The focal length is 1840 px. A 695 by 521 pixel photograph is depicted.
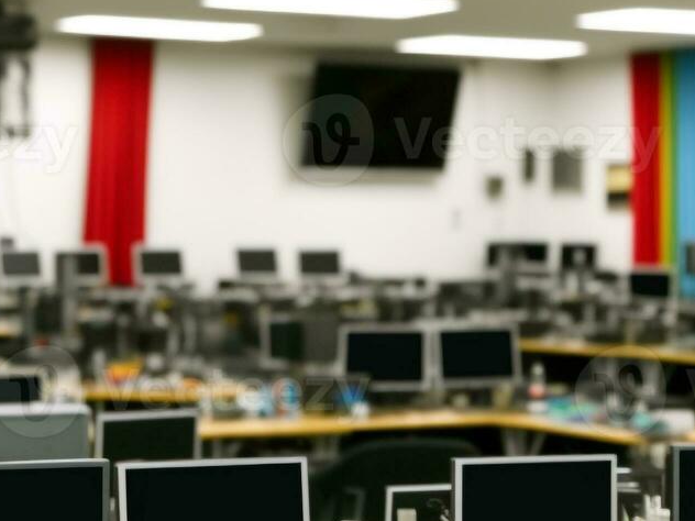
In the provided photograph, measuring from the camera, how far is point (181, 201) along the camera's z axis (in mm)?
16717

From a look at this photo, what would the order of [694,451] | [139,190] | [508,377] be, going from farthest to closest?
1. [139,190]
2. [508,377]
3. [694,451]

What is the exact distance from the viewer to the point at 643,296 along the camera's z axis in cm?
1536

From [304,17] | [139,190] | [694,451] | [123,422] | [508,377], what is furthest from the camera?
[139,190]

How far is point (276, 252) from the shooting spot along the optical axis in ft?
55.0

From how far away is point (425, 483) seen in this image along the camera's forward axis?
797cm

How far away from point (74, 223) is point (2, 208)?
708 mm

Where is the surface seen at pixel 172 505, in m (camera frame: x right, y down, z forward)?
(-0.48, 0.66, 5.01)

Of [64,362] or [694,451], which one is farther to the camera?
[64,362]

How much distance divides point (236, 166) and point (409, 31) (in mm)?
2804

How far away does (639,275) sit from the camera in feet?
50.2

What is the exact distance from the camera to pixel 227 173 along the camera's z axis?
16992mm

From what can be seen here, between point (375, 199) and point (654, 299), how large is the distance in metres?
3.65

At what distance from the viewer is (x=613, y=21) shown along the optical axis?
46.7 feet

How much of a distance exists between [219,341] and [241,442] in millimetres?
3390

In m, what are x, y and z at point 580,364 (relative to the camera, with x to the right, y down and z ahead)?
(1.93, 0.86, 15.51)

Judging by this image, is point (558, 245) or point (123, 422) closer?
point (123, 422)

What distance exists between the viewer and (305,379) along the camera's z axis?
34.9 feet

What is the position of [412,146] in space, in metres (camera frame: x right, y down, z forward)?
(0.64, -1.11, 18.00)

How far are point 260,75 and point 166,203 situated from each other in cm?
155

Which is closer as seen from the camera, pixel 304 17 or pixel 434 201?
pixel 304 17

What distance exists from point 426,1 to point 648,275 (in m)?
3.73

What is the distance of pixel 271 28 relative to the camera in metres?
14.9
